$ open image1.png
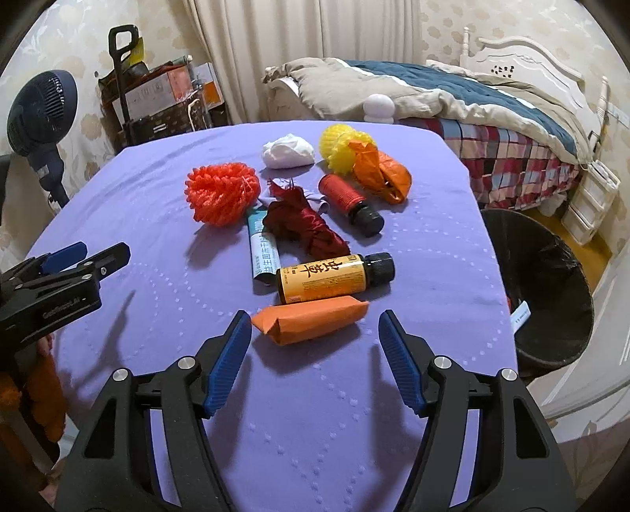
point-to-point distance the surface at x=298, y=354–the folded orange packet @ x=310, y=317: 2.7 centimetres
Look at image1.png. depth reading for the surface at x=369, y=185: 20.1 centimetres
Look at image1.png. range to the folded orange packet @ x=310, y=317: 11.9 centimetres
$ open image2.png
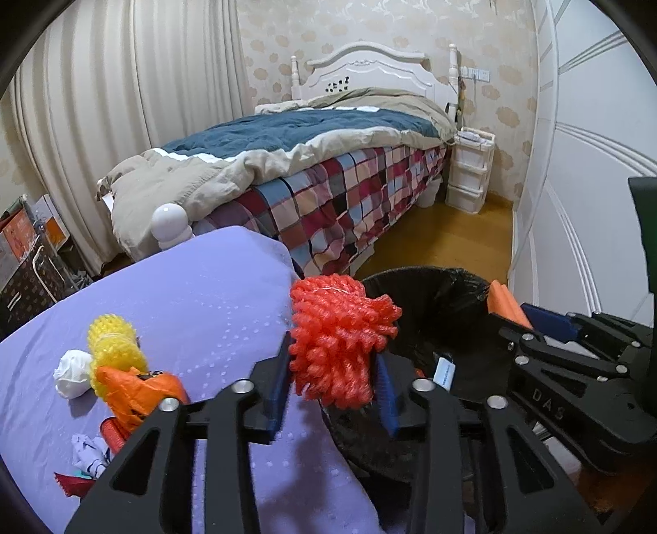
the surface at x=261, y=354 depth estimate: 16.4 centimetres
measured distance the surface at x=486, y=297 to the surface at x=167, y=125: 220.4 centimetres
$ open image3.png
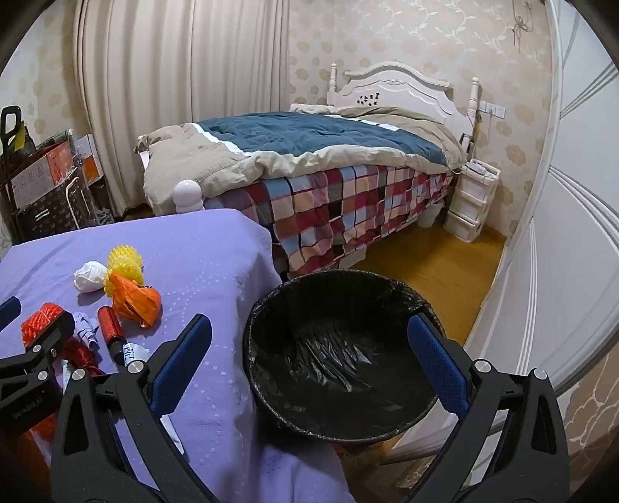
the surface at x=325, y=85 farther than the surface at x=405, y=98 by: 52.4 centimetres
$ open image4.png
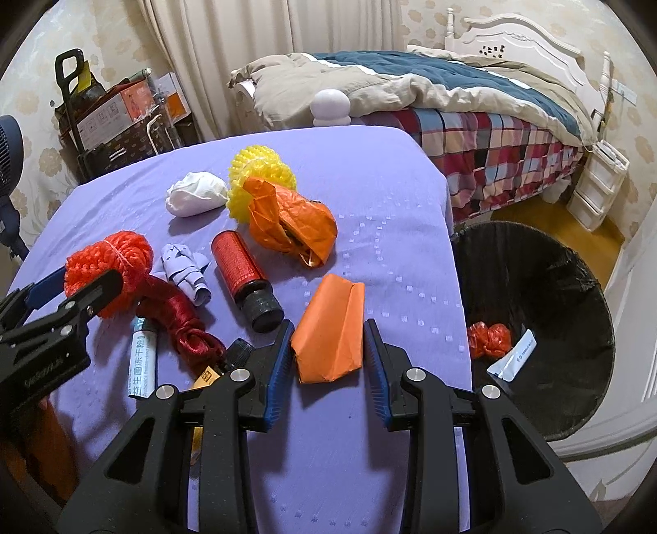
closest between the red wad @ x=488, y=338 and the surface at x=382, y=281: The surface at x=382, y=281
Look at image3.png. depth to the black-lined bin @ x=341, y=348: 39.8 centimetres
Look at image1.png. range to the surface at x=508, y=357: 10.6 centimetres
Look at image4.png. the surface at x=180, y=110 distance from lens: 125.1 centimetres
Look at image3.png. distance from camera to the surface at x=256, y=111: 204.9 centimetres
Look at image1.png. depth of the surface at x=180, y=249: 19.5 centimetres
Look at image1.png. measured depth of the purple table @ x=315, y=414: 10.4 centimetres
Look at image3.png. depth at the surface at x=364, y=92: 196.3 centimetres
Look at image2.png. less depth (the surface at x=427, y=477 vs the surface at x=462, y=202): The surface at x=427, y=477
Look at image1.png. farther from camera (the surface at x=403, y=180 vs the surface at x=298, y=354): The surface at x=403, y=180
